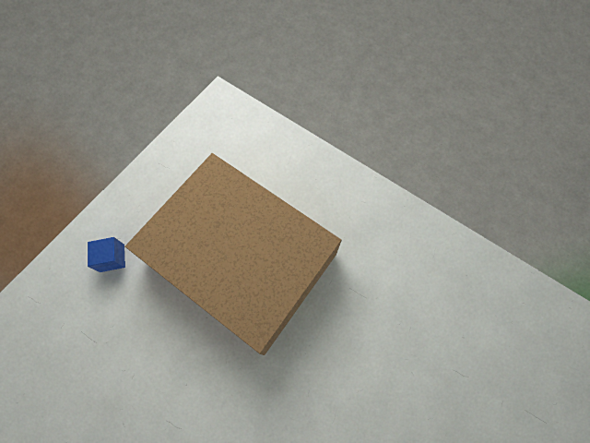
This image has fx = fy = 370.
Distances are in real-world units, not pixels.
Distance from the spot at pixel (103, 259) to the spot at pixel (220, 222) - 18.9 cm
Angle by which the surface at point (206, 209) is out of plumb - 90°
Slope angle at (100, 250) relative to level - 0°
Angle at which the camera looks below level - 69°
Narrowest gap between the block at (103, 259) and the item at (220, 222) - 3.1 cm
